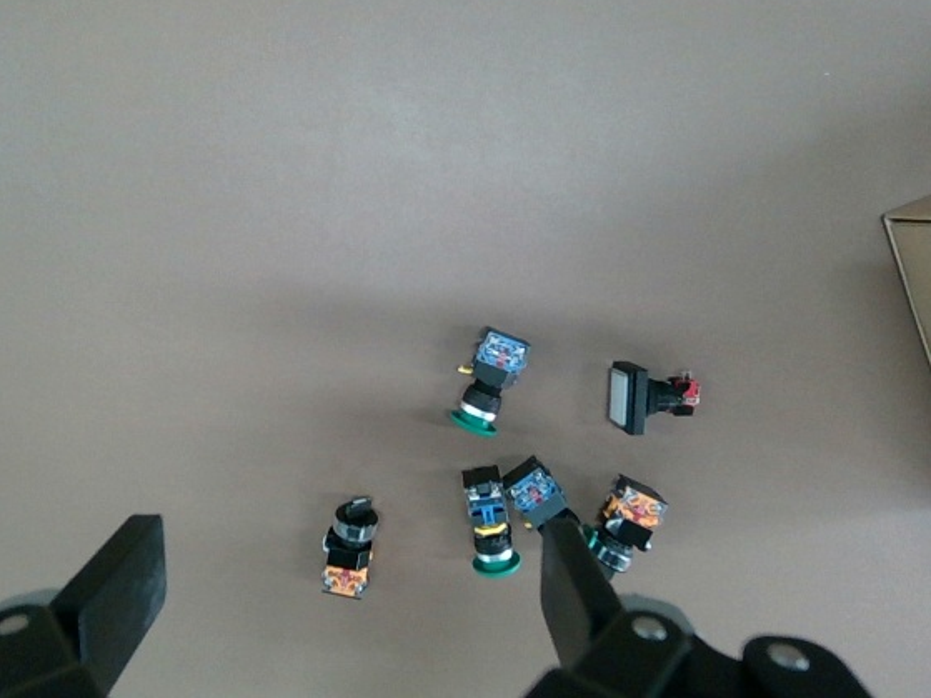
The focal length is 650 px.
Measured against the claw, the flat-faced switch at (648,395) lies right.
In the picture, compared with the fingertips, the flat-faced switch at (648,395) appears higher.
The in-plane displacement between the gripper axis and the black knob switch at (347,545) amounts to 0.029 m left and 0.172 m down.
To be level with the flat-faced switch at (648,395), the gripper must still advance 0.317 m.
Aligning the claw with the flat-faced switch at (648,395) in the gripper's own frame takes 0.200 m right and 0.049 m down.
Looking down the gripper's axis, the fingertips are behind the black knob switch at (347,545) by 0.326 m.
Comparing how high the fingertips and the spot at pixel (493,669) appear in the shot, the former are higher.
